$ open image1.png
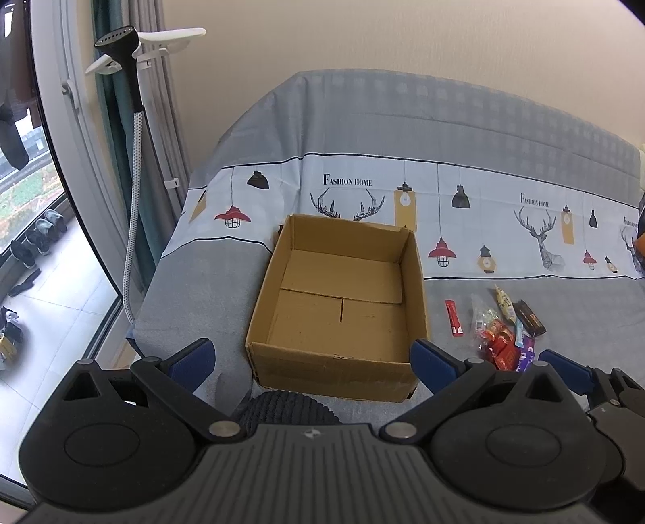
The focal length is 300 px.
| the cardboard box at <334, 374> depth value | 45 centimeters |
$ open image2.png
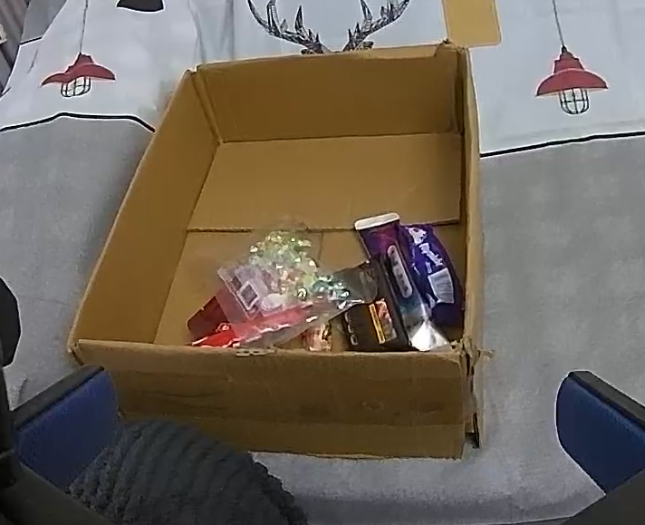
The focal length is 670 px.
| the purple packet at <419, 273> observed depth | 54 centimeters |
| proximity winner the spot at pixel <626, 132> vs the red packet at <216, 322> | the red packet at <216, 322> |
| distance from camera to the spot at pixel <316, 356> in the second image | 43 centimeters |
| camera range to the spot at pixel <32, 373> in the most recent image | 45 centimeters |
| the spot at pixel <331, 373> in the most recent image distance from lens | 44 centimeters |
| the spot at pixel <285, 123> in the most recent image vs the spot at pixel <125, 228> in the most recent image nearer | the spot at pixel <125, 228> in the most recent image |
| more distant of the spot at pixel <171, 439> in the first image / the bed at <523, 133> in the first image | the bed at <523, 133> in the first image |
